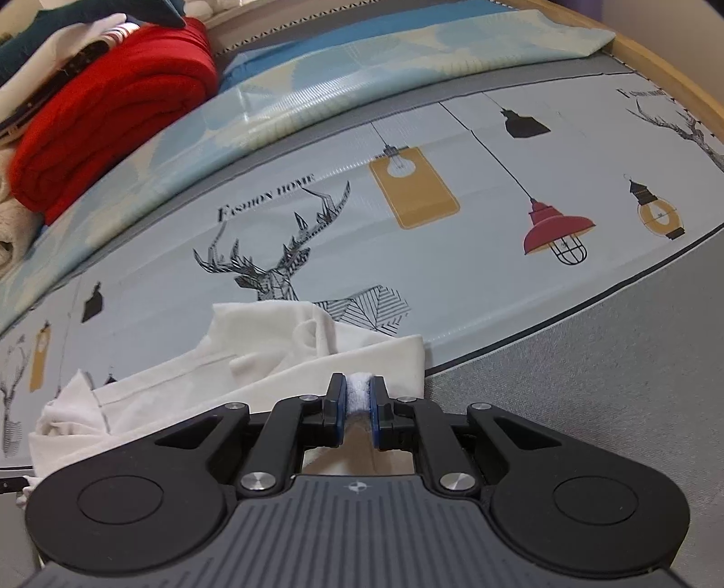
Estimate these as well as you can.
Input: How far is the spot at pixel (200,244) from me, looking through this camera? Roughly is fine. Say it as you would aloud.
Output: Thirty-six centimetres
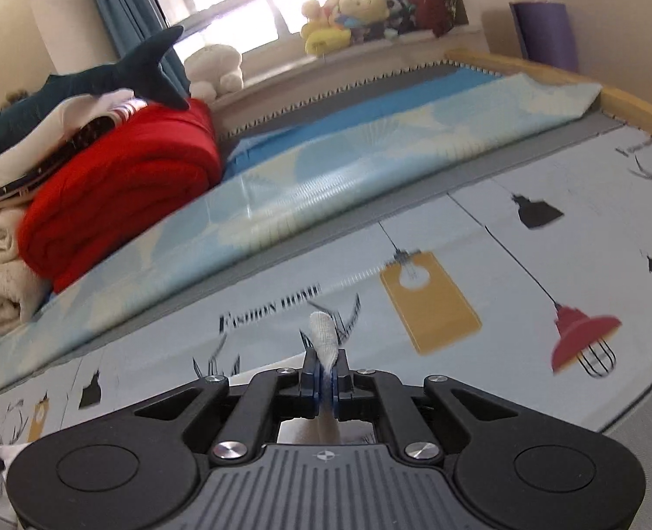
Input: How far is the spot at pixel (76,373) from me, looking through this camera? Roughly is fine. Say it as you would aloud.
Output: Thirty-nine centimetres
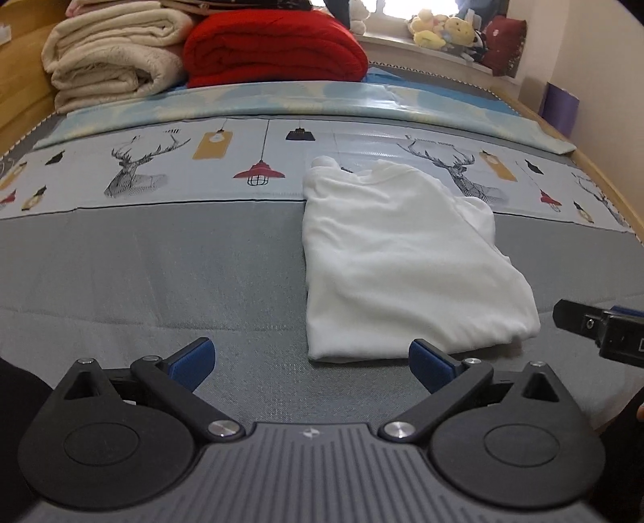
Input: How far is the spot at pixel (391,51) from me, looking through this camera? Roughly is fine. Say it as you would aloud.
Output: One hundred eleven centimetres
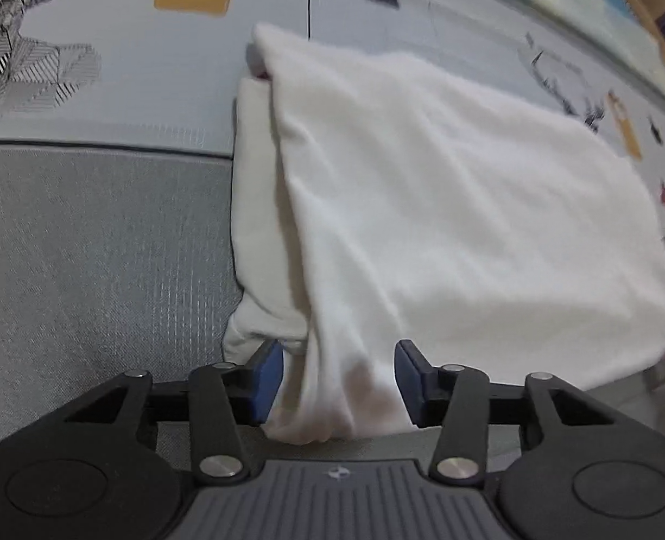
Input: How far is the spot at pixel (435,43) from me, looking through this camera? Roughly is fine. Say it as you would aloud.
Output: Thirty centimetres
